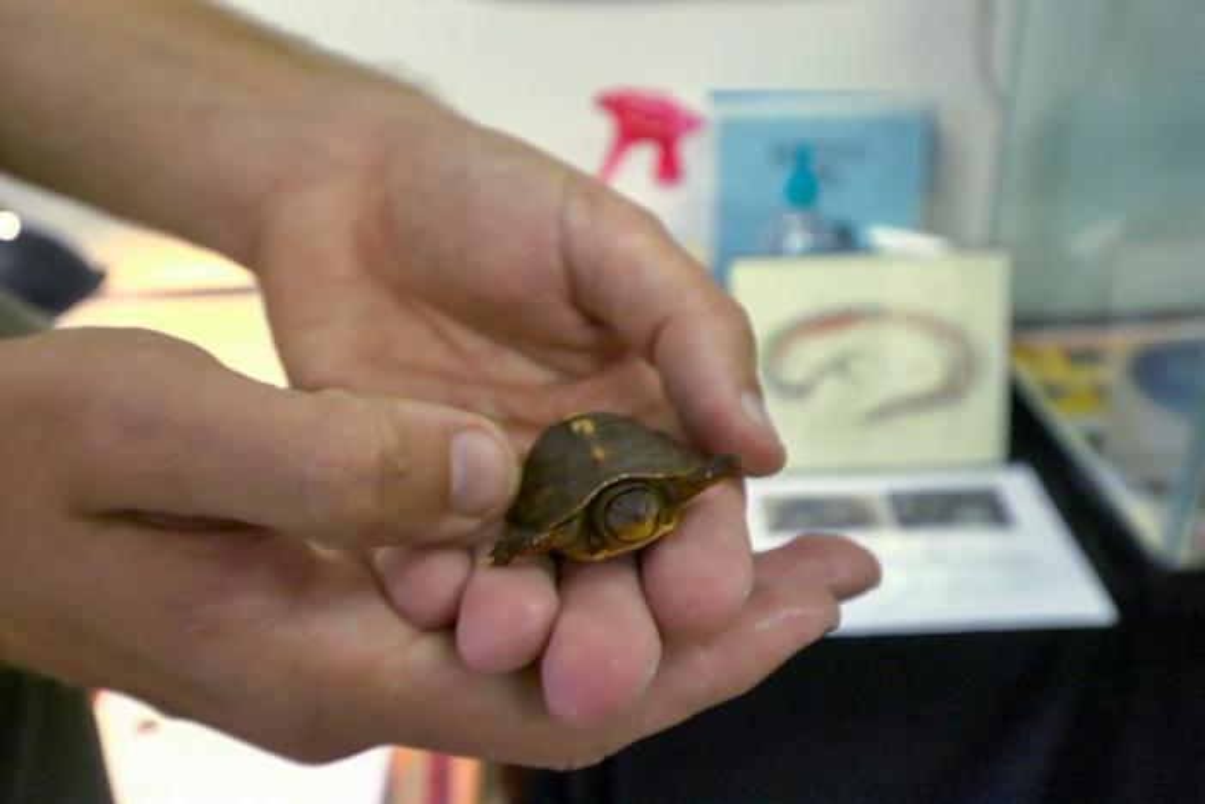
The estimated depth of the baby turtle from the camera is 250 millimeters.
Weighing the surface at (558, 244) against the surface at (1135, 566) for camera distance, the nearer is the surface at (558, 244).
The surface at (335, 609) is at a depth of 241 millimeters.
Measured point to point, the baby turtle @ (603, 488) and the surface at (273, 485) are 57 millimeters apart.
From the look of it, the surface at (273, 485) is 213 millimeters from the camera.
